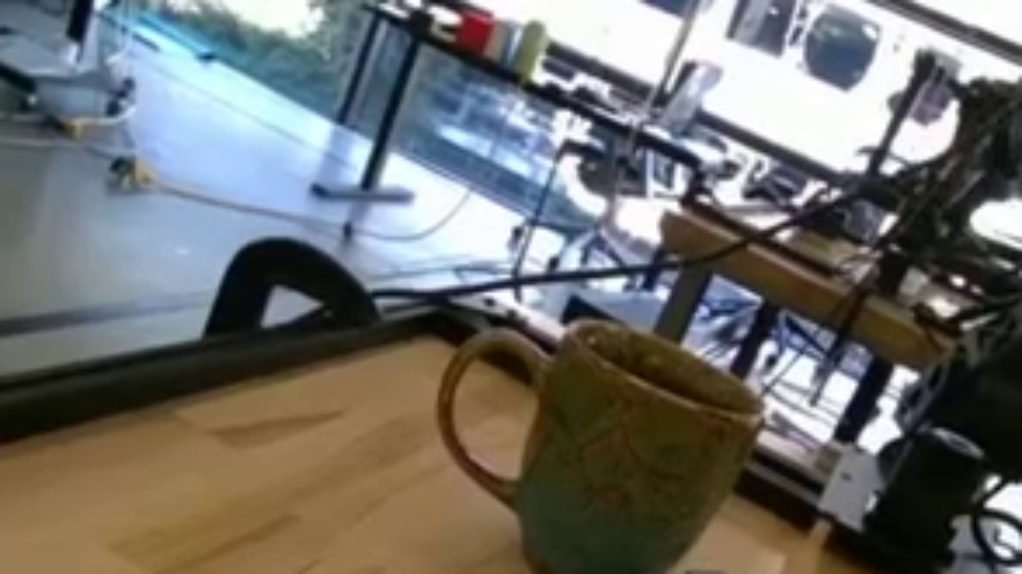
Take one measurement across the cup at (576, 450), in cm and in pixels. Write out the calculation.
Real size ~ 12.2 cm
Edges: (522, 548), (641, 336)
Size in the image = sqrt((641 - 522)**2 + (548 - 336)**2) = 243 px
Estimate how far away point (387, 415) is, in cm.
64.6
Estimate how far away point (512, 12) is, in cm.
434.6
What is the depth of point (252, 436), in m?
0.55
